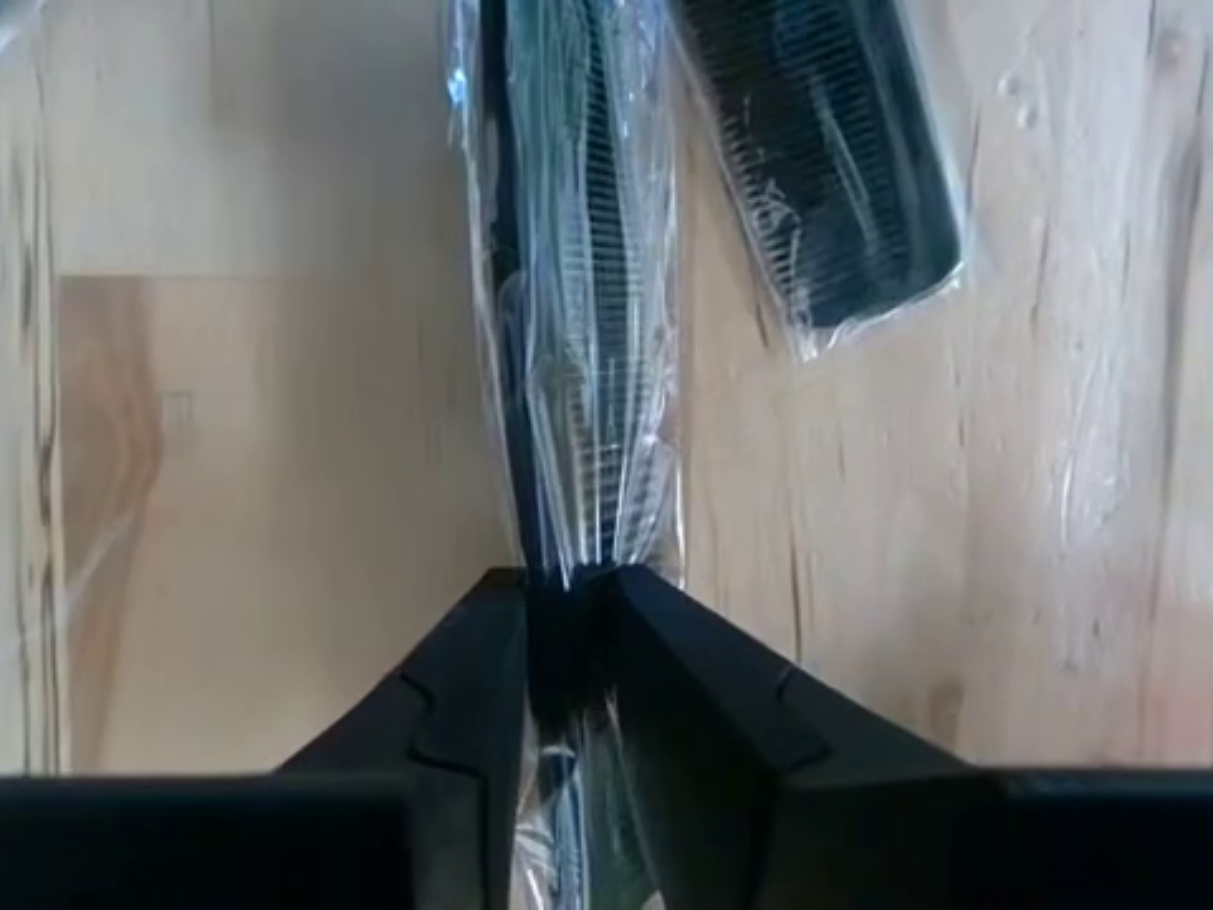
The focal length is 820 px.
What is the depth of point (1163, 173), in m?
0.113
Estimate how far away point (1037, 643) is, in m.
0.112
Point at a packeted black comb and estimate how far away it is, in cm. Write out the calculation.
Location: (804, 66)
Opposite edges: (728, 172), (926, 112)
Apparent size = √((926 − 728)² + (172 − 112)²) = 207 px
Real size ≈ 2.6 cm
Distance from the camera = focal length × real size / apparent size = 820 × 2.6 / 207 = 10.3 cm
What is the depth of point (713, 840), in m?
0.069
